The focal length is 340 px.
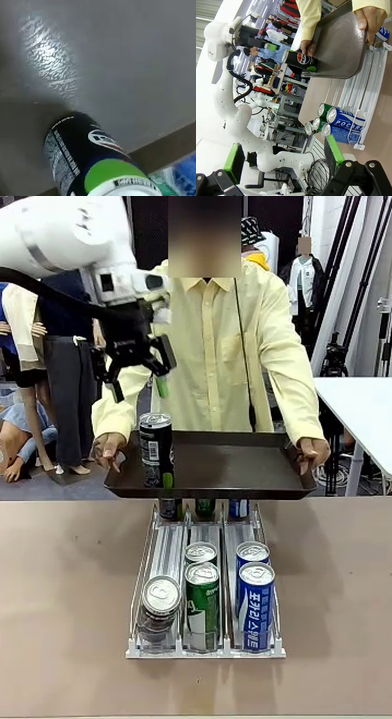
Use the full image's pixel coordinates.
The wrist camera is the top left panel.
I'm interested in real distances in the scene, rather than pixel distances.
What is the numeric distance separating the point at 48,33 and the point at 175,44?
0.12 meters

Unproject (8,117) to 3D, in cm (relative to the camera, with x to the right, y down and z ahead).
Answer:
(-7.6, 1.6, 28.2)

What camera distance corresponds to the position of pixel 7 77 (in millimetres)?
275

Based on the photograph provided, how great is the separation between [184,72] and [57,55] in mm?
124

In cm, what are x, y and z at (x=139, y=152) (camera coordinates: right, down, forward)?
(4.0, 5.1, 31.9)

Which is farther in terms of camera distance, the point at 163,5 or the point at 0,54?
the point at 163,5

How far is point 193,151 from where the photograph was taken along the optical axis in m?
0.31

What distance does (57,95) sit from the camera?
11.46 inches

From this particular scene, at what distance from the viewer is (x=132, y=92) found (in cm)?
31.2

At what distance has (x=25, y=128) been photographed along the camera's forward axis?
289mm

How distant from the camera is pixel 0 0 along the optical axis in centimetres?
26.1

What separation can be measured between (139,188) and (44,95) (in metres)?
0.14

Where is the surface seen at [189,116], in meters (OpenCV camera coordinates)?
(0.093, 0.017, 0.335)

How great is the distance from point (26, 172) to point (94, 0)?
6.45 inches

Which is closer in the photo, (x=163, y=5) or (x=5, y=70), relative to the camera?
(x=5, y=70)

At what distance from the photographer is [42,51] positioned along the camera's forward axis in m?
0.28

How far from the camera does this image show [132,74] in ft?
1.01

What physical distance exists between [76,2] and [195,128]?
0.546 feet

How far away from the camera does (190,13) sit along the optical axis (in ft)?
1.03

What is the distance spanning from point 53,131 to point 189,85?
0.469ft
